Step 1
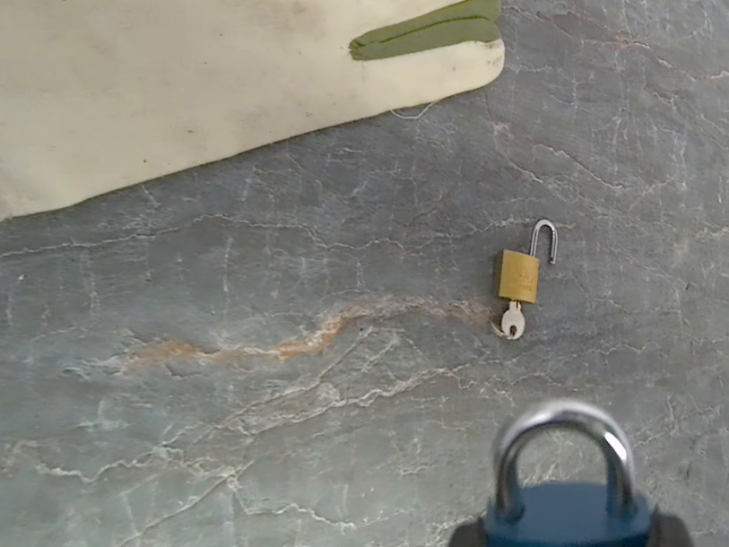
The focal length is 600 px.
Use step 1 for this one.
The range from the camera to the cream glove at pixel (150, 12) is 28.6 cm.
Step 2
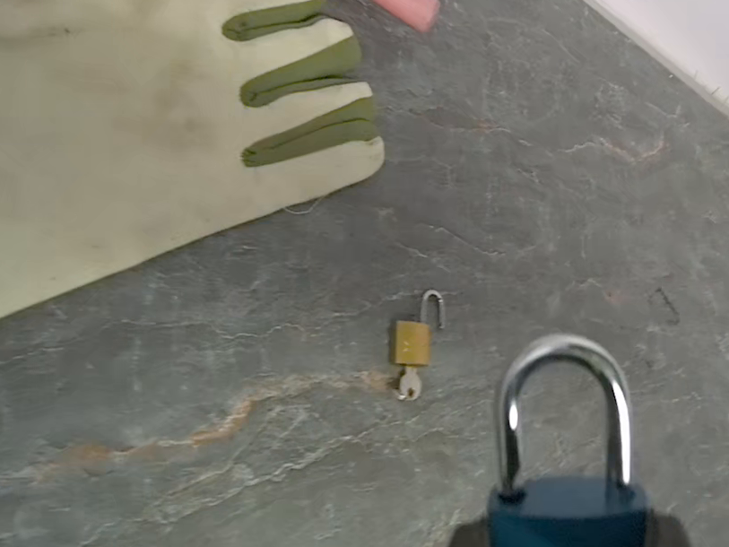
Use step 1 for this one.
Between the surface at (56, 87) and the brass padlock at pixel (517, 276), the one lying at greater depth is the brass padlock at pixel (517, 276).
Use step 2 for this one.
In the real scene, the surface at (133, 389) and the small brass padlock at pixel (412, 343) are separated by 14.3 cm, point to point.
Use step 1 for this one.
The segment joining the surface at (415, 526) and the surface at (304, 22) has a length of 23.2 cm.
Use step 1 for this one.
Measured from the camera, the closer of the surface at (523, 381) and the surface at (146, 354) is the surface at (146, 354).
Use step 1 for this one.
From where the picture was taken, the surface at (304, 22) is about 30.5 cm away.
